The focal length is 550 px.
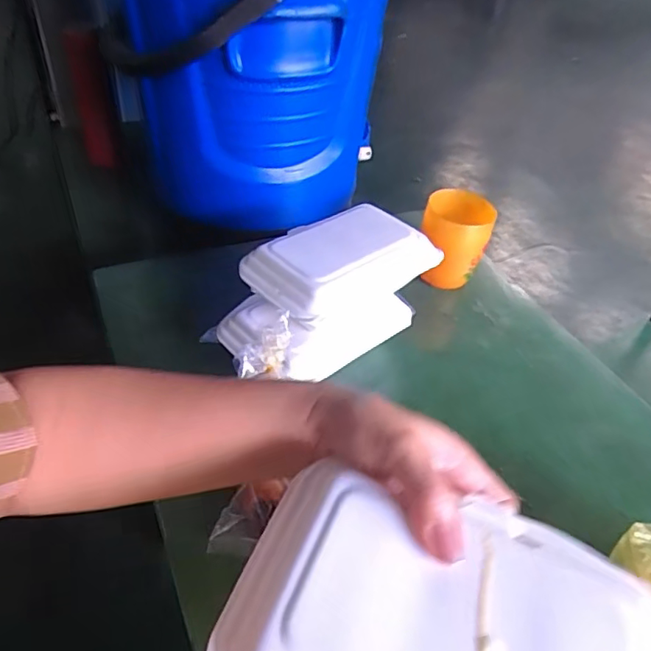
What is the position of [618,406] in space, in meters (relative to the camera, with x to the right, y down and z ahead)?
(0.305, 0.085, 0.572)

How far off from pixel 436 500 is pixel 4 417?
214 millimetres

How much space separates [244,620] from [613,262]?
186.7 cm

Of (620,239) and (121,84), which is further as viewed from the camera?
(620,239)

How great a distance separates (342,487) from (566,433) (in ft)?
1.22

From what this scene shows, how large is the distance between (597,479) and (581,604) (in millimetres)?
320

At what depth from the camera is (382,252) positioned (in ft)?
1.70

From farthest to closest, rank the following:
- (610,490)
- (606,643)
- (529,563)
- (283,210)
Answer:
(283,210)
(610,490)
(529,563)
(606,643)

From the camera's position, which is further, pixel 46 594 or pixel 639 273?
pixel 639 273

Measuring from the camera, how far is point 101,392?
1.047 feet

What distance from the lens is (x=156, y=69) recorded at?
0.58 meters

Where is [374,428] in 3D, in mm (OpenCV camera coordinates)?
(24, 50, 270)

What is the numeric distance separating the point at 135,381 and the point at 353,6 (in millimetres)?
508

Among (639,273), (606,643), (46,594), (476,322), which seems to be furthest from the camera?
(639,273)

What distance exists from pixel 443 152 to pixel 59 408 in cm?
254.8

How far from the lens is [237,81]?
60.6cm

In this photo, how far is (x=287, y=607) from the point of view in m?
0.22

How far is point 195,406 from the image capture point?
31.4cm

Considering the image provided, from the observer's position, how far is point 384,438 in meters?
0.27

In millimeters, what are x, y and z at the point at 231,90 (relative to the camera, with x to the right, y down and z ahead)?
(-105, -264, 617)

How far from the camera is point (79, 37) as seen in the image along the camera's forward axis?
0.90m

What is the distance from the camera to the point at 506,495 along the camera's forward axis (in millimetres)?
296

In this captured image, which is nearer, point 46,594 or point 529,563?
point 529,563
